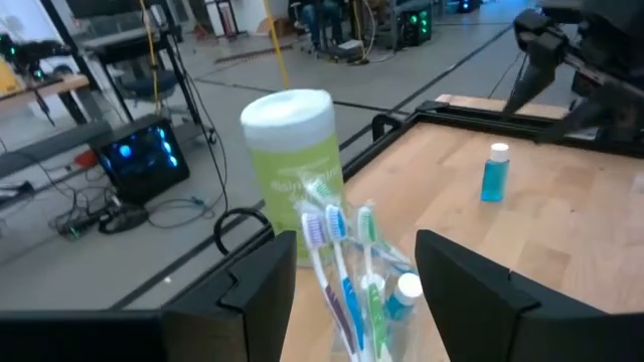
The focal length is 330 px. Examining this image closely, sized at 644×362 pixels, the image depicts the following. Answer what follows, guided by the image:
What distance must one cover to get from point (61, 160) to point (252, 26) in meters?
4.84

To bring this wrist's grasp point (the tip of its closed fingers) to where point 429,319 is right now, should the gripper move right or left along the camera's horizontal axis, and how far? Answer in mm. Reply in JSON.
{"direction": "right", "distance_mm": 105}

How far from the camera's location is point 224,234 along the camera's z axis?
184.3 centimetres

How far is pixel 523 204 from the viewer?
48.2 centimetres

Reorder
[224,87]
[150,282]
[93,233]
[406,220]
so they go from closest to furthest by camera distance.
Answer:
1. [406,220]
2. [150,282]
3. [93,233]
4. [224,87]

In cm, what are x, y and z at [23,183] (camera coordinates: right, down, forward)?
(-207.4, -0.5, 222.2)

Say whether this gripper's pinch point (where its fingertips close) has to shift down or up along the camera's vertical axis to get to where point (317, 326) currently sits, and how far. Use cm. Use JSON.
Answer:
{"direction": "down", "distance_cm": 14.3}

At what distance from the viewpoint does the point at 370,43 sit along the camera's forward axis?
489.9 cm

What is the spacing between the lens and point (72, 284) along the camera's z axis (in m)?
1.75

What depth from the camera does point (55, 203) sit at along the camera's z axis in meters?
2.52

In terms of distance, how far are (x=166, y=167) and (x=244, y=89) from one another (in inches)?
81.88

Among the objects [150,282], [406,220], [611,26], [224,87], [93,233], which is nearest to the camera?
[611,26]

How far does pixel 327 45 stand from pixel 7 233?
427.1cm

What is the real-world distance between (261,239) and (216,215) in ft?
5.61

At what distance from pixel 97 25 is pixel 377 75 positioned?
2.80 m

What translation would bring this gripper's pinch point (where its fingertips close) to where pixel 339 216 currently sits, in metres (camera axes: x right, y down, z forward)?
(0.003, 0.009, 0.169)

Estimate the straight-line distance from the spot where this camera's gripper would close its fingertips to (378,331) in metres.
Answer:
0.20

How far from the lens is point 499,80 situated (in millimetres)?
3223

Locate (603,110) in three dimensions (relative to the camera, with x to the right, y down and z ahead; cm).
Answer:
(25.3, -6.7, 29.2)

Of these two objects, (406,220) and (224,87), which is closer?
(406,220)

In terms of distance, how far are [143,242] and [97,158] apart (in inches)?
27.57

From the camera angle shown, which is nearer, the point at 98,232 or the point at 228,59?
the point at 98,232

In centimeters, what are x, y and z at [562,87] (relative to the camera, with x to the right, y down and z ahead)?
(204.7, -82.7, 276.8)

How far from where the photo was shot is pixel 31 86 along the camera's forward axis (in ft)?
6.46

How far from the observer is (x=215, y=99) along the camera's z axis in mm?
4115

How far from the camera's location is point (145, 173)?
2334mm
